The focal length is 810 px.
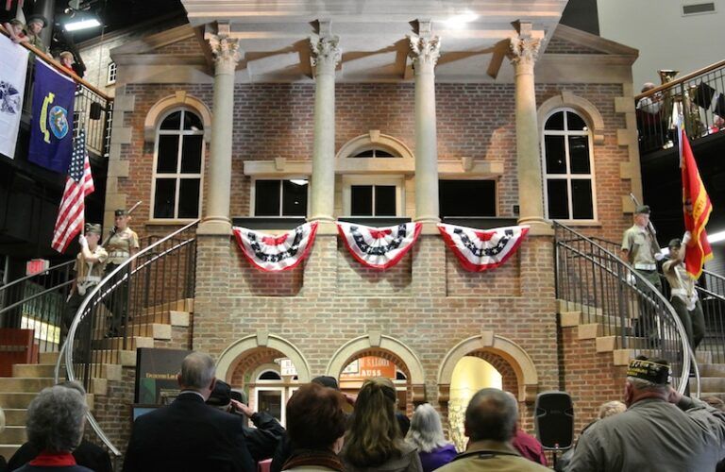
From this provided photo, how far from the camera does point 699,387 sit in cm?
998

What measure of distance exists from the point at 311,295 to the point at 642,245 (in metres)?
4.79

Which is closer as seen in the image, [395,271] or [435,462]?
[435,462]

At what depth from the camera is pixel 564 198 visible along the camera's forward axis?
48.1ft

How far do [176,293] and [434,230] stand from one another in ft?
13.3

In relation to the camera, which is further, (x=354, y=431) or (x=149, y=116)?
(x=149, y=116)

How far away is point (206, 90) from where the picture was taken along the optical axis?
49.2ft

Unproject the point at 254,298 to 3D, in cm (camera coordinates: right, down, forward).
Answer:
(-158, 92, 1188)

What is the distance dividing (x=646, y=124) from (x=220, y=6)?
824cm

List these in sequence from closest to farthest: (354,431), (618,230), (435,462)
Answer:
(354,431)
(435,462)
(618,230)

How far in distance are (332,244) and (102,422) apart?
4068mm

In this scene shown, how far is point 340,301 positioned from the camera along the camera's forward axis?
1188cm

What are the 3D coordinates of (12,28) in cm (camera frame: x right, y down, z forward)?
(-533, -316, 1234)

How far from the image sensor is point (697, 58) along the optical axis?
57.1 ft

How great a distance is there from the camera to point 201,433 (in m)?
3.54

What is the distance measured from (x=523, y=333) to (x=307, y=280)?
128 inches

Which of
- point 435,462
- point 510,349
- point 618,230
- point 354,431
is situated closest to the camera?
point 354,431

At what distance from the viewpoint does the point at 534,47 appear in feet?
43.0

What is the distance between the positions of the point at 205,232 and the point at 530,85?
222 inches

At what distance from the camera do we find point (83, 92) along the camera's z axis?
15.9m

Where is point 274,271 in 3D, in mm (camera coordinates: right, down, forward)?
(-1318, 529, 12102)

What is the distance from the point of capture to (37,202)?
560 inches
